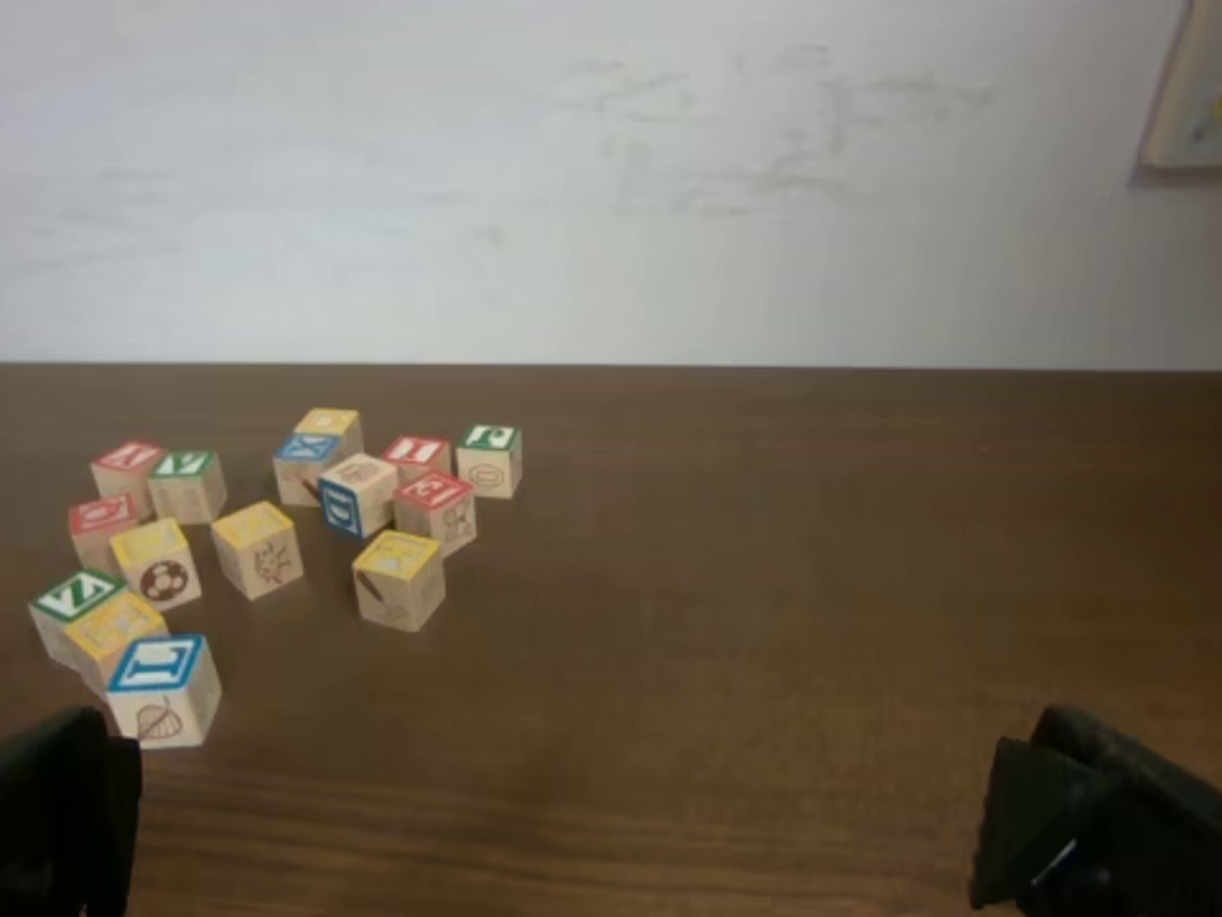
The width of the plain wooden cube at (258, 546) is 3.5 centimeters.
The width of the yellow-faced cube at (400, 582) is 4.0 centimeters.
